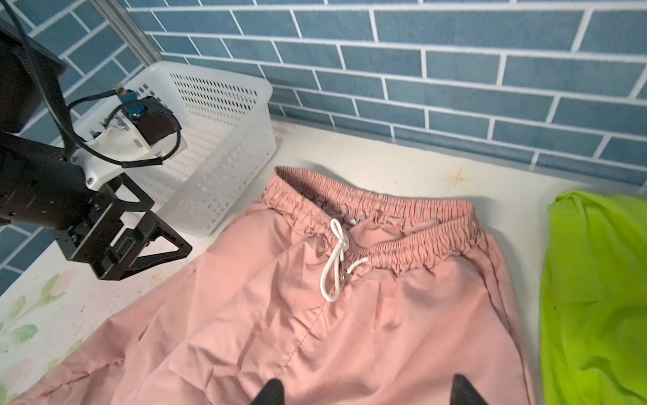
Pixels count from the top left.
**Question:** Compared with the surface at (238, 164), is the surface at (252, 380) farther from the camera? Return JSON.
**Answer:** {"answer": false}

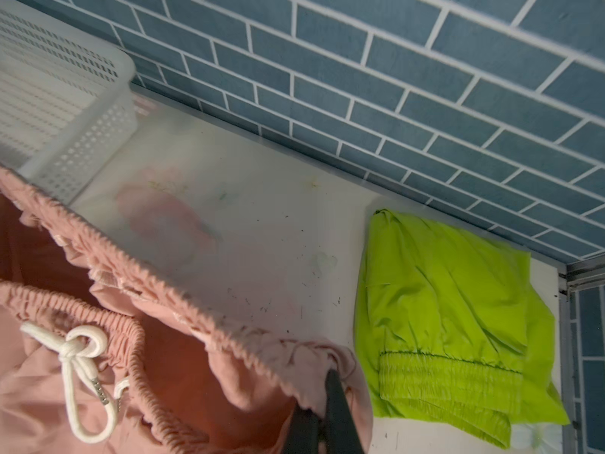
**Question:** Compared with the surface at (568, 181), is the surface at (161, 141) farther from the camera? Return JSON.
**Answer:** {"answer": true}

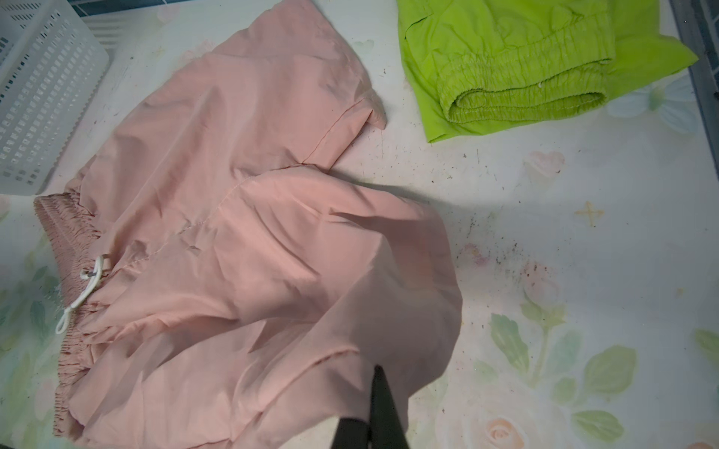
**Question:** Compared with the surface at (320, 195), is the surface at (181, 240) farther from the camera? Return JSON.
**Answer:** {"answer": true}

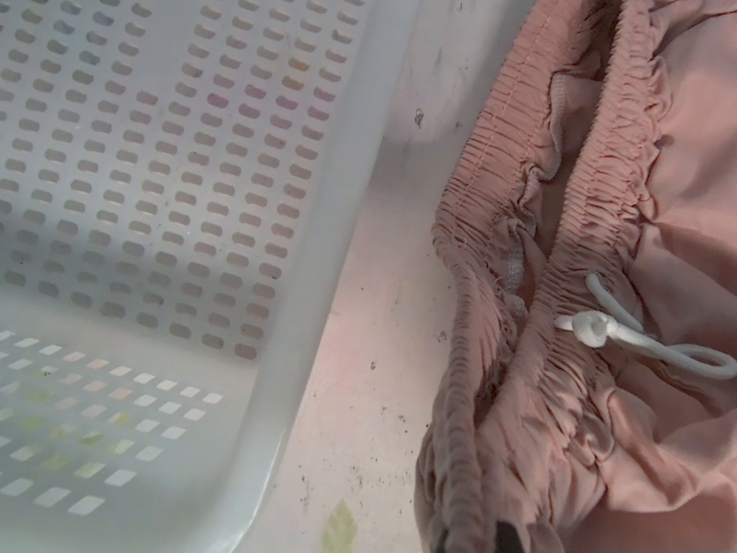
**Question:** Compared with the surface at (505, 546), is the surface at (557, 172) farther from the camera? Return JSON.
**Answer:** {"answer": true}

